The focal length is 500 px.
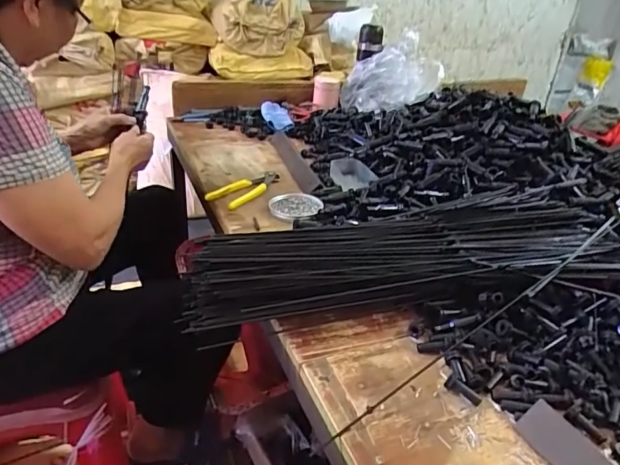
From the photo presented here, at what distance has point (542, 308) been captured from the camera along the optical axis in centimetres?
58.9

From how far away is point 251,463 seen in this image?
1054mm

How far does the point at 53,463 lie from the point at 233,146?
33.70 inches

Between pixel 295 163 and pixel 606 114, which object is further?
pixel 606 114

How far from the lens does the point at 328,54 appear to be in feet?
7.345

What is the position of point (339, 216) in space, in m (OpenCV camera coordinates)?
(0.047, -0.025, 0.792)

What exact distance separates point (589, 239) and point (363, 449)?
414mm

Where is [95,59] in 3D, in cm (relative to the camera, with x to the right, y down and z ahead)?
(-88.8, -71.7, 205.5)

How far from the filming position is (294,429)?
1073 mm

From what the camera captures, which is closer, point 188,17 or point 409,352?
point 409,352

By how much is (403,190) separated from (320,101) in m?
0.510

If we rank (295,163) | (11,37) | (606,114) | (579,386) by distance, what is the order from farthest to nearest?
(606,114) → (295,163) → (11,37) → (579,386)

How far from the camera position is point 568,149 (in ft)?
3.072

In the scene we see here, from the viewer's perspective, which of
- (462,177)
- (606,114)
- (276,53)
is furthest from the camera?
(276,53)

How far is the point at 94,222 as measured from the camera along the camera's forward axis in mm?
762

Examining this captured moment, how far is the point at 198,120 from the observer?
1213 mm

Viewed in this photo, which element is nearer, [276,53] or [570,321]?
[570,321]

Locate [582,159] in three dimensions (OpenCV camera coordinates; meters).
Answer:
(0.514, -0.139, 0.935)

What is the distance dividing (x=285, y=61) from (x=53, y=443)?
171.7cm

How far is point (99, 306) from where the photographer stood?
0.813m

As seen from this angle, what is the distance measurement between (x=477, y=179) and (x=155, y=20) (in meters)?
1.842

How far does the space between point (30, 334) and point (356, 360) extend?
0.495 meters

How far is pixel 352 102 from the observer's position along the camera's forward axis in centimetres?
125.2
